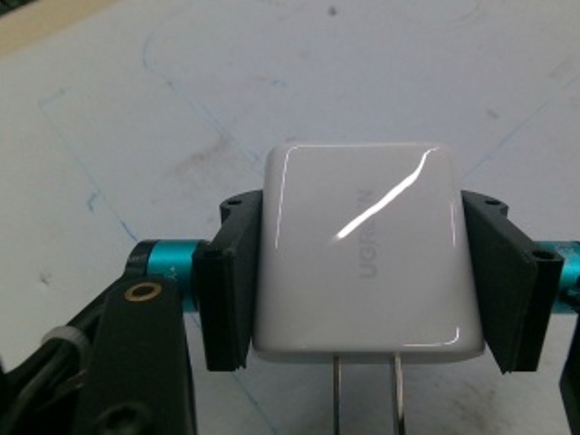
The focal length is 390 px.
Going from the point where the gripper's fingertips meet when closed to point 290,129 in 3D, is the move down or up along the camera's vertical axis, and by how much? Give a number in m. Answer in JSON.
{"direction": "up", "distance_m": 0.045}

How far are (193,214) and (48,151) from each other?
78mm

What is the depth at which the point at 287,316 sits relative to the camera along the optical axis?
0.083m

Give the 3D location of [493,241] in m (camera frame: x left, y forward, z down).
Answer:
(-0.042, 0.077, 0.005)

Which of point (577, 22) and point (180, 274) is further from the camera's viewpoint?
point (577, 22)

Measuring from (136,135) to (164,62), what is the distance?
0.154 feet

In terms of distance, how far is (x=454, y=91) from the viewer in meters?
0.170

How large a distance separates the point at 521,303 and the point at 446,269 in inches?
0.72

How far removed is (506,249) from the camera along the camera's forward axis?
72mm

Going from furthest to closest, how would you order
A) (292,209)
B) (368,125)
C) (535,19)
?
(535,19) → (368,125) → (292,209)

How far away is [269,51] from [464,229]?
147 millimetres

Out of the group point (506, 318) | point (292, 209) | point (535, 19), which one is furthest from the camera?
point (535, 19)

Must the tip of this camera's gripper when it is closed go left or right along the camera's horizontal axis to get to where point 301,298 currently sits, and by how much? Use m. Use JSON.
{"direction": "left", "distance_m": 0.017}

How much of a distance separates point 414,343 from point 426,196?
34mm

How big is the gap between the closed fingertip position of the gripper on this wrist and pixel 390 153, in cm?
2.8

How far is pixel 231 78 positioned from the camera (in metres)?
0.190

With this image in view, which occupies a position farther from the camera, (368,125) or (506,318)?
(368,125)

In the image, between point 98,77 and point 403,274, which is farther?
point 98,77

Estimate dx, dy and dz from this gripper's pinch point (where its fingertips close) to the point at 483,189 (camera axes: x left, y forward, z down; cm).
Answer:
(-5.4, 3.3, -1.8)

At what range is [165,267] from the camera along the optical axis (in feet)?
0.274

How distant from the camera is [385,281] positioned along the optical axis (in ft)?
0.272

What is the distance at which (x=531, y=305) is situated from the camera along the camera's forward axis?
6.6 centimetres

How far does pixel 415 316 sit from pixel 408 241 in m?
0.016

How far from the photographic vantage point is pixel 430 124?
163mm

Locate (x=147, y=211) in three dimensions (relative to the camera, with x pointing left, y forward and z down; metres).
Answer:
(0.055, 0.159, -0.002)

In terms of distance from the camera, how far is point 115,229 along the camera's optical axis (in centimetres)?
15.7

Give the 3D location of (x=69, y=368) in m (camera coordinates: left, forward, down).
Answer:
(0.035, 0.066, 0.024)
